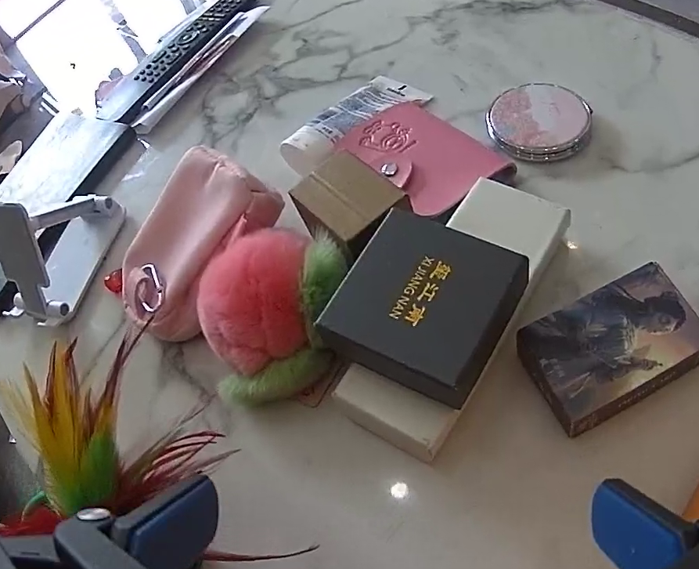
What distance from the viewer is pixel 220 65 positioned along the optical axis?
534mm

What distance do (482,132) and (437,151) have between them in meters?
0.037

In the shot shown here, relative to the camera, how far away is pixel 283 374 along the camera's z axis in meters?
0.292

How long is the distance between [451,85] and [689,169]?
182 mm

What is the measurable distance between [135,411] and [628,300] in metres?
0.297

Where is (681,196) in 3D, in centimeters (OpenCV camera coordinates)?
(19.0, -5.6, 29.7)

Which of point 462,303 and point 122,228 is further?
point 122,228

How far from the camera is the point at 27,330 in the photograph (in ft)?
1.421

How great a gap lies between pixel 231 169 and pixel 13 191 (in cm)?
36.3

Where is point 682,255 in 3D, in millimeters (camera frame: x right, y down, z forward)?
(178, -19, 279)

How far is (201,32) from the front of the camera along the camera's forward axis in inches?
22.15

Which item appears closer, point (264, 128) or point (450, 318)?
point (450, 318)

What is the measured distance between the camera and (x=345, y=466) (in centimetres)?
28.3

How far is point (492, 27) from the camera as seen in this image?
43.4cm

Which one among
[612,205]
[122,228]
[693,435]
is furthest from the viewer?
[122,228]

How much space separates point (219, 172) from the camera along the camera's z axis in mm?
338

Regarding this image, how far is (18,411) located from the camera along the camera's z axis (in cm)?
39.2

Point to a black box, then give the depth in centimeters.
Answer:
(425, 305), 24.5 centimeters
